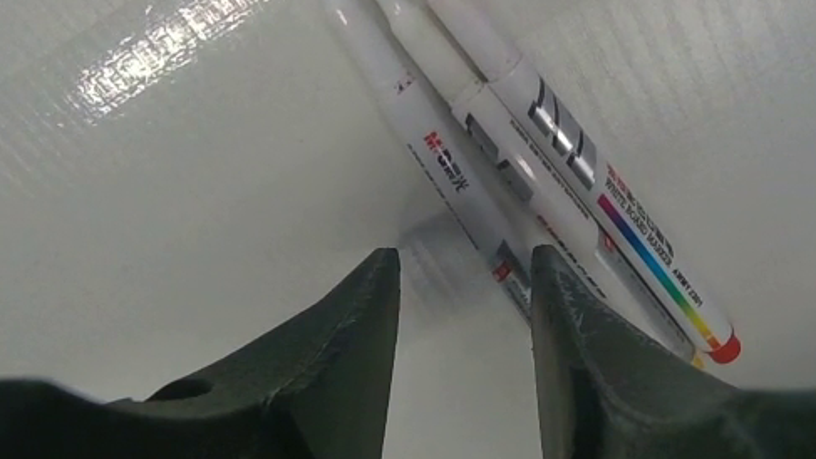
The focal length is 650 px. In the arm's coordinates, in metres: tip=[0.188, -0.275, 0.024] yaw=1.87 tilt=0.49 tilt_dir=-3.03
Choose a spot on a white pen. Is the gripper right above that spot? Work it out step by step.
White pen: pixel (523, 92)
Going straight down, the gripper lands at: (463, 240)
Gap right in the picture ≈ 0.013 m
Gap up in the picture ≈ 0.039 m
Picture right, in the arm's axes = (cos(yaw), sin(yaw)) = (cos(1.87), sin(1.87)) = (-0.295, 0.956)
Picture up, in the arm's axes = (-sin(yaw), cos(yaw)) = (-0.956, -0.295)
Move = gap right × picture right + gap up × picture up = 0.013 × (-0.295, 0.956) + 0.039 × (-0.956, -0.295) = (-0.041, 0.001) m
Goal = tip + move = (0.188, -0.275) + (-0.041, 0.001) = (0.147, -0.274) m
Length of the move = √((-0.041)² + 0.001²) = 0.041 m
Lined up (within 0.02 m)? 0.041 ≥ 0.02, so no
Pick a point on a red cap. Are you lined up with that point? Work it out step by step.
Red cap: pixel (724, 354)
Going straight down, the gripper lands at: (463, 240)
Gap right in the picture ≈ 0.067 m
Gap up in the picture ≈ -0.033 m
Picture right, in the arm's axes = (cos(yaw), sin(yaw)) = (cos(1.87), sin(1.87)) = (-0.295, 0.956)
Picture up, in the arm's axes = (-sin(yaw), cos(yaw)) = (-0.956, -0.295)
Move = gap right × picture right + gap up × picture up = 0.067 × (-0.295, 0.956) + (-0.033) × (-0.956, -0.295) = (0.012, 0.074) m
Goal = tip + move = (0.188, -0.275) + (0.012, 0.074) = (0.200, -0.201) m
Length of the move = √(0.012² + 0.074²) = 0.075 m
Lined up (within 0.02 m)? 0.075 ≥ 0.02, so no
